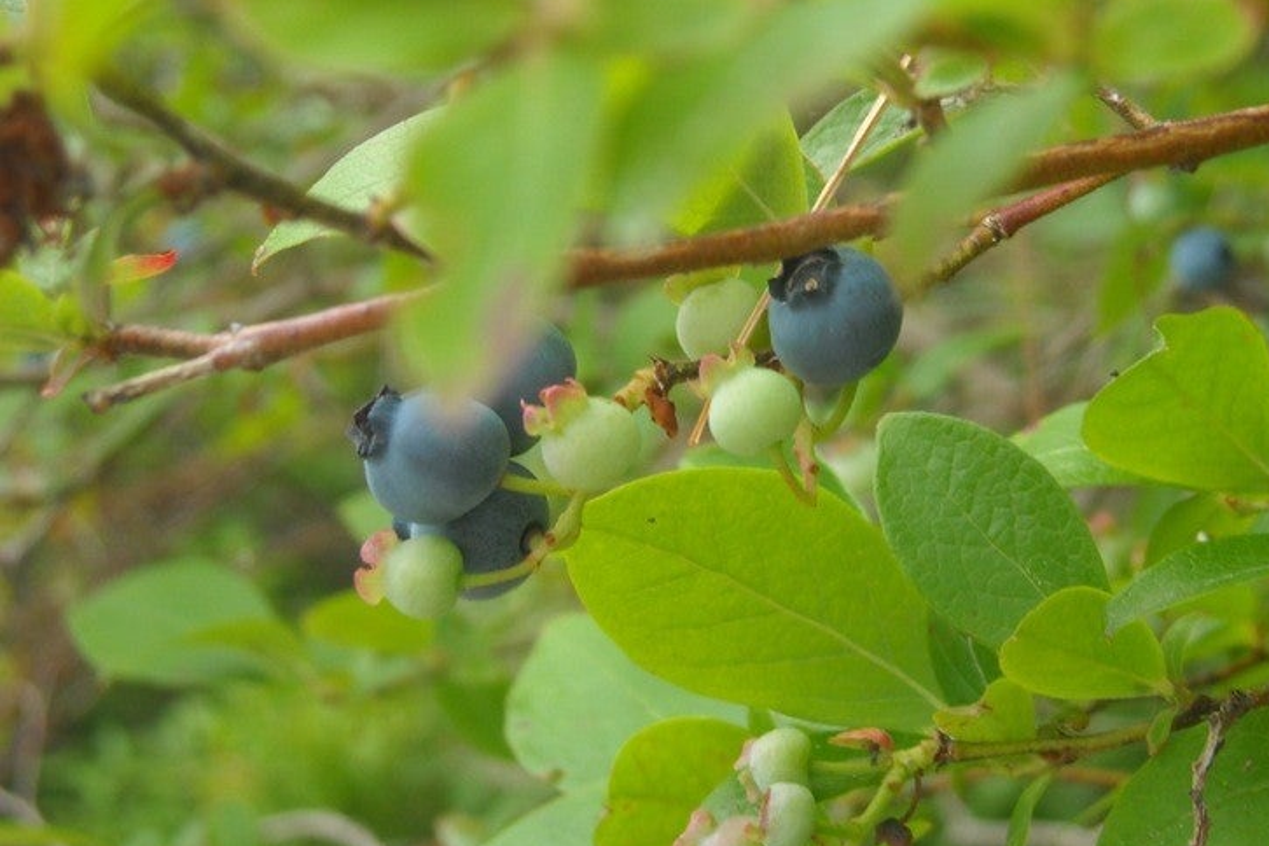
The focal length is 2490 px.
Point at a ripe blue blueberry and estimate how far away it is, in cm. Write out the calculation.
Position in the image: (429, 453)
Opposite edges: (350, 437), (502, 471)
Apparent size = √((502 − 350)² + (471 − 437)²) = 156 px
True size ≈ 1.2 cm
Distance from the camera = focal length × true size / apparent size = 2490 × 1.2 / 156 = 19.2 cm
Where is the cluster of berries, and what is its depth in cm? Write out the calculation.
Position in the image: (586, 430)
Opposite edges: (366, 546), (890, 289)
Apparent size = √((890 − 366)² + (546 − 289)²) = 584 px
True size ≈ 4.5 cm
Distance from the camera = focal length × true size / apparent size = 2490 × 4.5 / 584 = 19.2 cm
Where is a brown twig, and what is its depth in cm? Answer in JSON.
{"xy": [811, 235], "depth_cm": 17.6}
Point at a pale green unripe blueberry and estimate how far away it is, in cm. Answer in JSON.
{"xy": [593, 446], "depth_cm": 19.0}
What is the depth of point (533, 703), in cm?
26.6
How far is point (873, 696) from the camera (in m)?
0.22
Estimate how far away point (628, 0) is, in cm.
13.1
